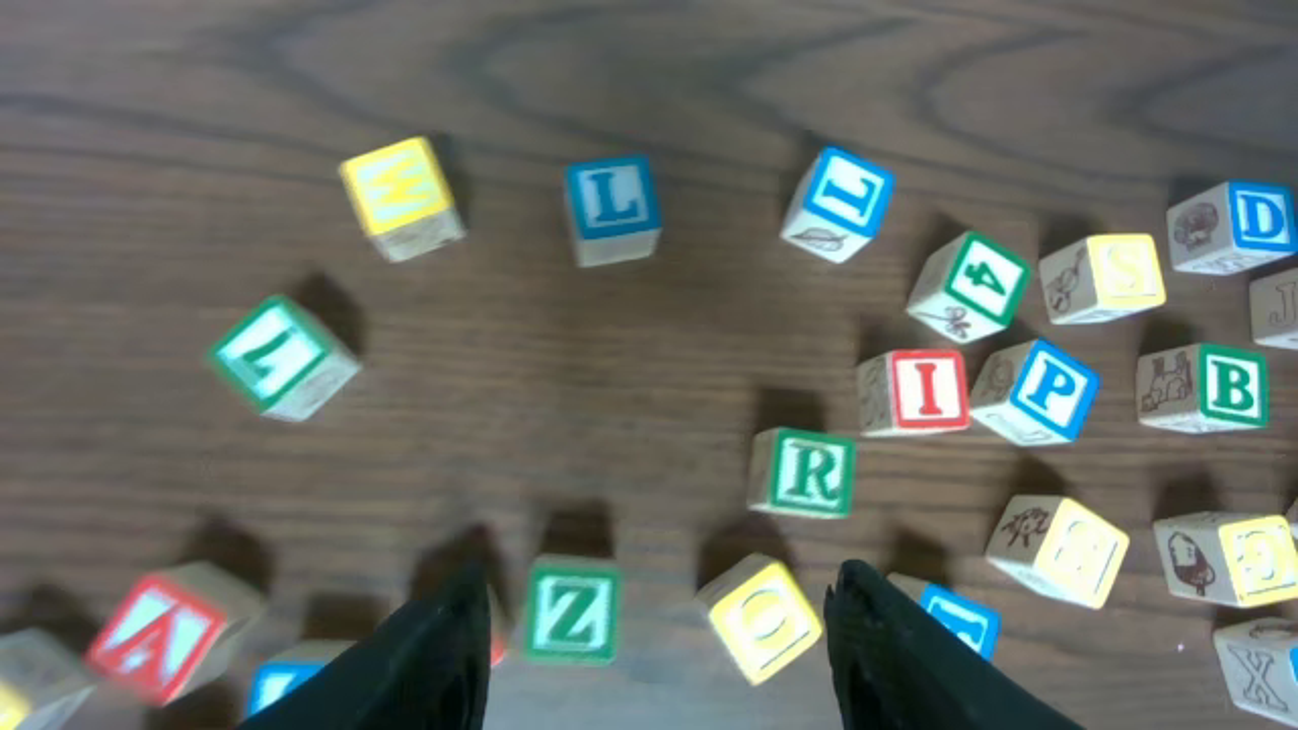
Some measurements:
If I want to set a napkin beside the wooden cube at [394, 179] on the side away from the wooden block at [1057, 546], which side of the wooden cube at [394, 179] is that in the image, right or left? left
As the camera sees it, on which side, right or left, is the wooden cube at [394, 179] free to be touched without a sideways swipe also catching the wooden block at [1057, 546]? left
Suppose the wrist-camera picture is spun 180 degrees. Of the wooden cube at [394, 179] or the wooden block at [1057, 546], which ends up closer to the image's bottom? the wooden cube
